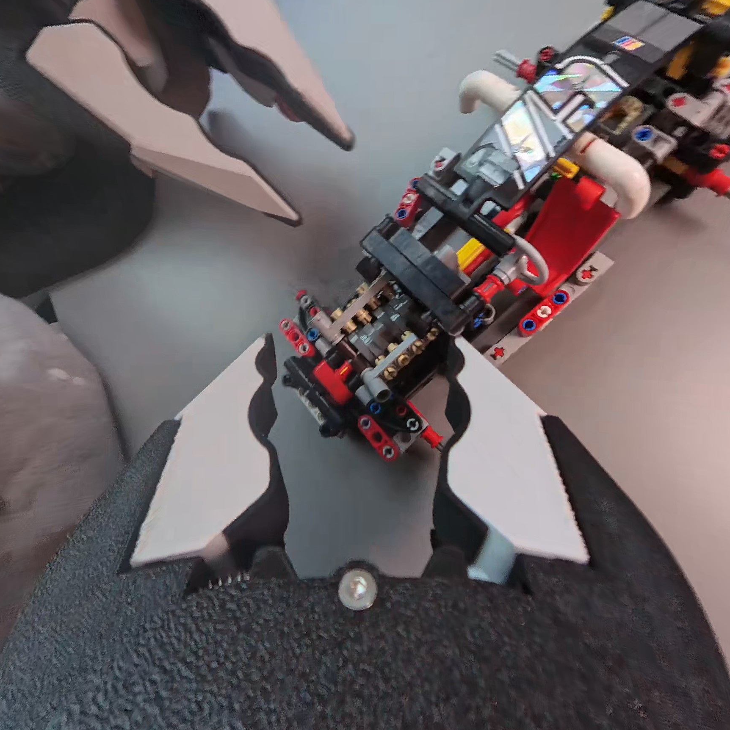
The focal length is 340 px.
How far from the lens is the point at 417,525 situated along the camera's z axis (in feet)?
0.540

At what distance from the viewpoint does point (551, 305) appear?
0.142m

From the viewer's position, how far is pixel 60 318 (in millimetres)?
262

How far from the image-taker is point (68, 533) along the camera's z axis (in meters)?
0.171

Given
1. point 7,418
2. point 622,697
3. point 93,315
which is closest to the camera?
point 622,697

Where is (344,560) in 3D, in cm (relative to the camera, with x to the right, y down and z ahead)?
(-1.1, 10.0, 17.3)

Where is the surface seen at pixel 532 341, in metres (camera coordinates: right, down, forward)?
(0.079, -0.011, 0.162)

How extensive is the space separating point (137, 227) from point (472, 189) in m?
0.239

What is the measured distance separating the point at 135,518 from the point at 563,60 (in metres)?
0.179

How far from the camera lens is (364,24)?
21.8 centimetres

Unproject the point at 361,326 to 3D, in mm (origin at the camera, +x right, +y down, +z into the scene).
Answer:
(-2, -17, 152)

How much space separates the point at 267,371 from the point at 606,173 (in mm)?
130

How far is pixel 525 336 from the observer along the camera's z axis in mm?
146

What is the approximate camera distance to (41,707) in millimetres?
43

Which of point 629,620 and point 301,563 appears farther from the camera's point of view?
point 301,563

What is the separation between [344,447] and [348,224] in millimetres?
128

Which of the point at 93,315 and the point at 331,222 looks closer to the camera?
the point at 331,222

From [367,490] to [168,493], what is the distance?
0.119 meters

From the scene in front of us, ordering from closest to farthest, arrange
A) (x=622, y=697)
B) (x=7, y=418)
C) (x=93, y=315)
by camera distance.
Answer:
1. (x=622, y=697)
2. (x=7, y=418)
3. (x=93, y=315)

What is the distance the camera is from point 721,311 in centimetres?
14.3

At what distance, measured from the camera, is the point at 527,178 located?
113 millimetres

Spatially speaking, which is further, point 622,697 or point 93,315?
point 93,315

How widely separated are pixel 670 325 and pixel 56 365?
326 millimetres
